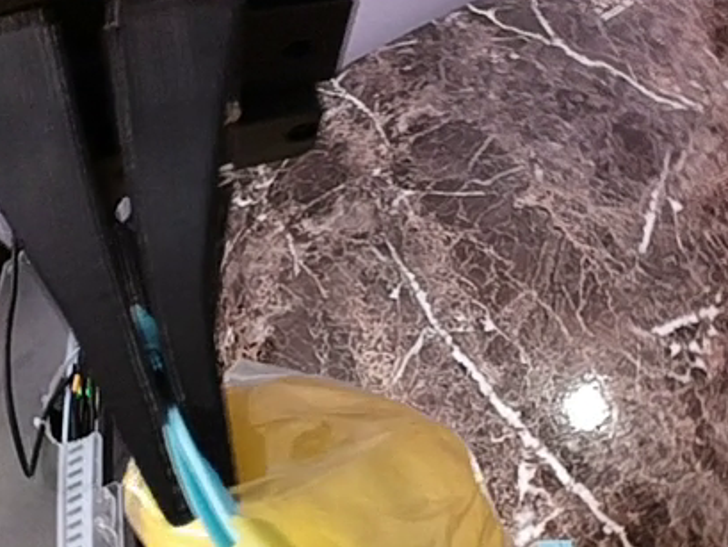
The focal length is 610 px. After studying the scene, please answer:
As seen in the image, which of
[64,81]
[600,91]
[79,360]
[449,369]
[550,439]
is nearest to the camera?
[64,81]

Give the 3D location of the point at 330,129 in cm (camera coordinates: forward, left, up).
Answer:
(54.4, 3.0, 13.1)

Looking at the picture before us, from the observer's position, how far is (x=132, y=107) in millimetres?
78

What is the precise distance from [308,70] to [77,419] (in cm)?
42.9

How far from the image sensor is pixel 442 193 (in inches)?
17.08

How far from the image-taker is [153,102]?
7.9cm

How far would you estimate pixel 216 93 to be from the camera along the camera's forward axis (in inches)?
3.21

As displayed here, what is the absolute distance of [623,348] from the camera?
12.02 inches

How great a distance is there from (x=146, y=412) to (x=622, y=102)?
0.424m

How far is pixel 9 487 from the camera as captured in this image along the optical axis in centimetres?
44.4

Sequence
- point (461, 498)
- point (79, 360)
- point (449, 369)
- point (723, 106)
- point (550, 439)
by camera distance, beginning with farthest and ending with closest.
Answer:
point (79, 360)
point (723, 106)
point (449, 369)
point (550, 439)
point (461, 498)

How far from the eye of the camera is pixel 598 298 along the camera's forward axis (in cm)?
32.9

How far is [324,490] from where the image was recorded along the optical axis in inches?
3.41

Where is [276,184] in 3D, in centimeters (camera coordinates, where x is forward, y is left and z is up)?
(52.6, 7.6, 7.8)

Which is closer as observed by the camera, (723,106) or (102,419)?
(723,106)

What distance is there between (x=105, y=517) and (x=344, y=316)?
222 millimetres

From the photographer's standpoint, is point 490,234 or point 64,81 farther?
point 490,234

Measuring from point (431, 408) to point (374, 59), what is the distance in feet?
1.271

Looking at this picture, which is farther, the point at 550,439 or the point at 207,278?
the point at 550,439

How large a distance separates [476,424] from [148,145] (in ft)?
0.896

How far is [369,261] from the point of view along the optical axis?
16.66 inches

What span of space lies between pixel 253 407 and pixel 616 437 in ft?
0.767

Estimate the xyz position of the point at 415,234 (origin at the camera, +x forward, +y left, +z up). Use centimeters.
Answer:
(41.9, -3.6, 2.7)
